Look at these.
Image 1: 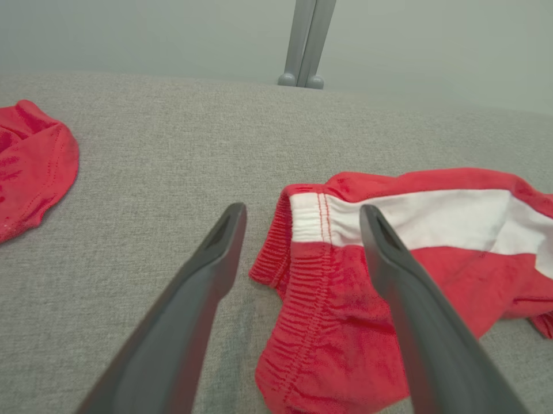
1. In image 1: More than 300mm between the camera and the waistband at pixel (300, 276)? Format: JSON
{"result": false}
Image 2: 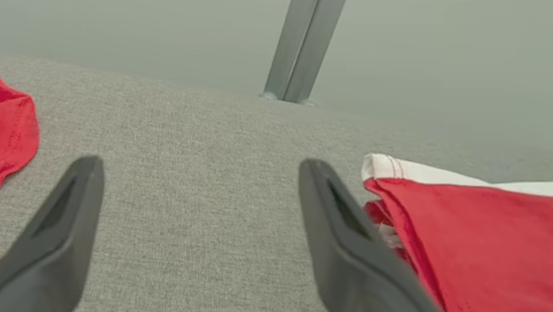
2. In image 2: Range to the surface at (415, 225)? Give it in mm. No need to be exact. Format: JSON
{"result_mm": 248}
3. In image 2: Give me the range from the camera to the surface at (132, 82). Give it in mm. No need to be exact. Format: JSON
{"result_mm": 418}
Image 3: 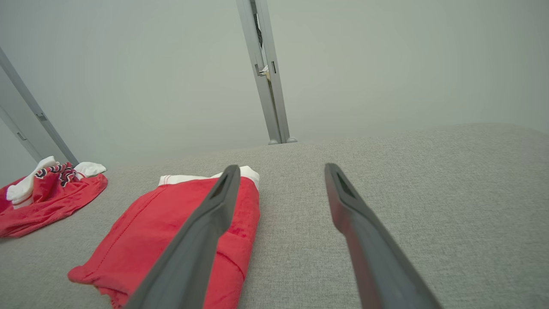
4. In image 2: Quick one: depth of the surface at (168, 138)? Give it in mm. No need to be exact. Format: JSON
{"result_mm": 339}
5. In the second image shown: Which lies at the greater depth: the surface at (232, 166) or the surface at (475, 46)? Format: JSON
{"result": "surface at (475, 46)"}
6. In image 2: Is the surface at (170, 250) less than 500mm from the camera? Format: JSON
{"result": true}
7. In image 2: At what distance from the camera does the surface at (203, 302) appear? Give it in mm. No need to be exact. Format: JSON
{"result_mm": 231}
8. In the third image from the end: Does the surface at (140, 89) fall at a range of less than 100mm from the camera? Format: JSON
{"result": false}
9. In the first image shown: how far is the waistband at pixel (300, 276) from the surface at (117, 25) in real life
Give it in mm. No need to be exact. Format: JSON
{"result_mm": 615}
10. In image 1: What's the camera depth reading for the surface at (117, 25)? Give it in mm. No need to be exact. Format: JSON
{"result_mm": 513}
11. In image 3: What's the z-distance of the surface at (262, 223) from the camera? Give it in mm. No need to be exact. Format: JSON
{"result_mm": 258}
